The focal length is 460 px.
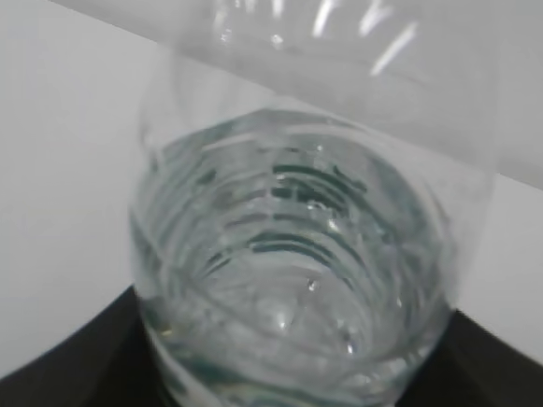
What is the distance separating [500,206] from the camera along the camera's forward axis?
244mm

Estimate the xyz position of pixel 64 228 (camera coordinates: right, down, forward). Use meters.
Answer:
(-0.088, 0.010, 0.198)

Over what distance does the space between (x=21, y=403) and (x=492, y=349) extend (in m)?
0.073

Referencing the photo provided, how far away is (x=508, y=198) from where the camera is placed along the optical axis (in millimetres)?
249

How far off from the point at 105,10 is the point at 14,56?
9.6cm

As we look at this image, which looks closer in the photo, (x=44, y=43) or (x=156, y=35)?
(x=44, y=43)

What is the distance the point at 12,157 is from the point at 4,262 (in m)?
0.063

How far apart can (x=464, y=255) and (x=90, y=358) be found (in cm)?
18.7

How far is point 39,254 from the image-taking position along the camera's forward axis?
18.8 cm

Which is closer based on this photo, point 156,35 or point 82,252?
point 82,252

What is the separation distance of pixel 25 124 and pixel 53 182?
0.156ft

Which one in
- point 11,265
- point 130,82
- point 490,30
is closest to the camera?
point 11,265

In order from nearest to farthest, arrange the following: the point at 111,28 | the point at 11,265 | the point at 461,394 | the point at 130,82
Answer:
the point at 461,394
the point at 11,265
the point at 130,82
the point at 111,28

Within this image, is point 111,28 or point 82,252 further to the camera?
point 111,28

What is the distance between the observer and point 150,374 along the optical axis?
3.95 inches

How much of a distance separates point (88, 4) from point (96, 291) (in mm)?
267

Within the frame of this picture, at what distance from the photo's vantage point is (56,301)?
176 millimetres

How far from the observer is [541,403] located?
0.206ft

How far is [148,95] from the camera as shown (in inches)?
10.91

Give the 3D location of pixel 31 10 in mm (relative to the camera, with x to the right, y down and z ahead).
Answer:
(-167, -134, 319)

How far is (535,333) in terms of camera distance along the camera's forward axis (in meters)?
0.191

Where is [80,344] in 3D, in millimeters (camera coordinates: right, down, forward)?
(-33, 25, 82)

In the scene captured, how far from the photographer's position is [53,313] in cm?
17.2
